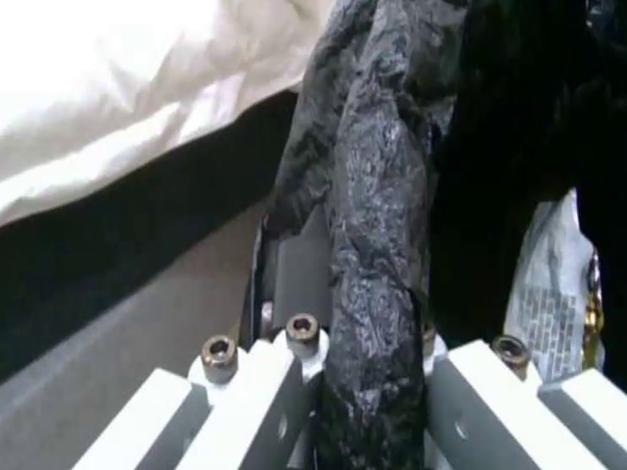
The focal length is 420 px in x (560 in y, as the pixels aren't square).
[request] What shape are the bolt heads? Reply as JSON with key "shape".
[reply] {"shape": "round"}
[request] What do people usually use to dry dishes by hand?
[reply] A tea towel
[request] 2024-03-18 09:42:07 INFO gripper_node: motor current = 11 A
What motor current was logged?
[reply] 11 A
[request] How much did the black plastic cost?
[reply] I can't tell its price from the photo.
[request] How far is the silvery wrapper @ (555, 287) from me, looking through this camera in cm?
[reply] 20.0 centimetres.
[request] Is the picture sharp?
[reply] No, it looks somewhat soft and blurry, with little detail in the dark areas.
[request] In the actual world, the silvery wrapper @ (555, 287) is how far from point (5, 438) in cm?
[reply] 44.3 centimetres.
